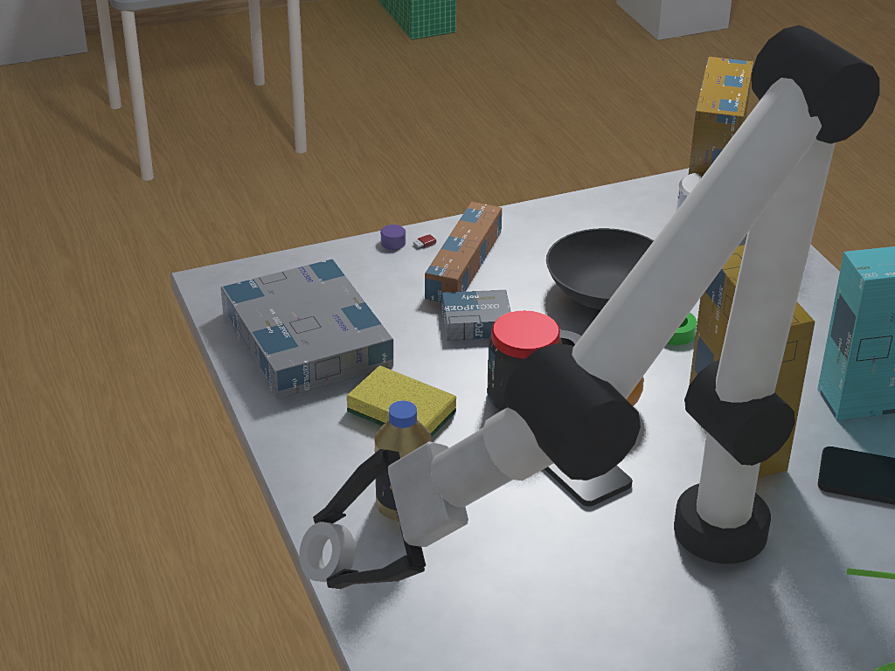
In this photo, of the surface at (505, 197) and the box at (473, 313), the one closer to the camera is the box at (473, 313).
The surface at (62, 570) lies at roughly 9 ft from the camera.
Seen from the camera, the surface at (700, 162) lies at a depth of 7 ft.
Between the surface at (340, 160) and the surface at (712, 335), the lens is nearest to the surface at (712, 335).
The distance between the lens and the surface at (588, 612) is 5 ft.
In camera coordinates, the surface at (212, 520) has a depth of 9 ft.
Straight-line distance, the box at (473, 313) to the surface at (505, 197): 6 ft.
